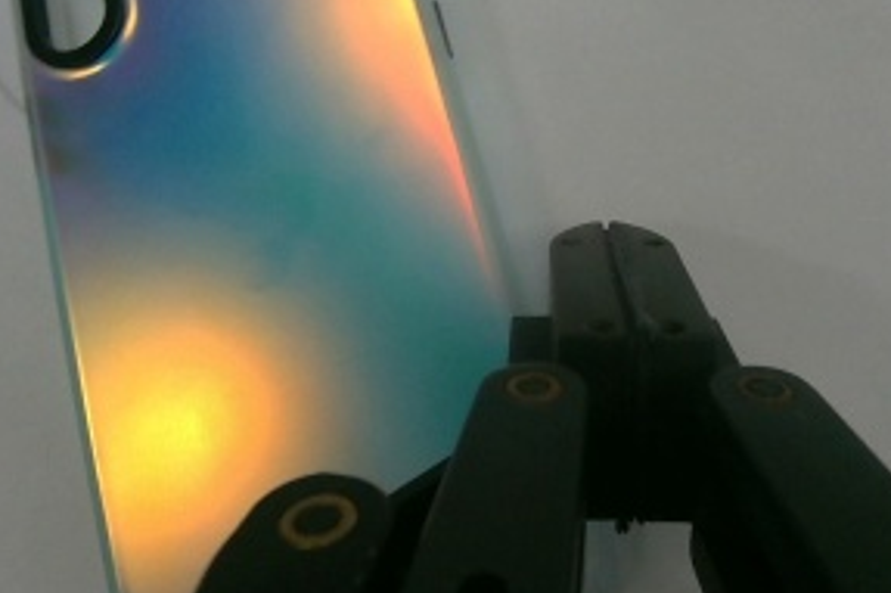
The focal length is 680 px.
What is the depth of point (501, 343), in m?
0.10
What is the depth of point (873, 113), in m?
0.11
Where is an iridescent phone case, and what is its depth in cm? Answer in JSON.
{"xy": [268, 228], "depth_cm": 10.1}
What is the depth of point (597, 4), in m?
0.12
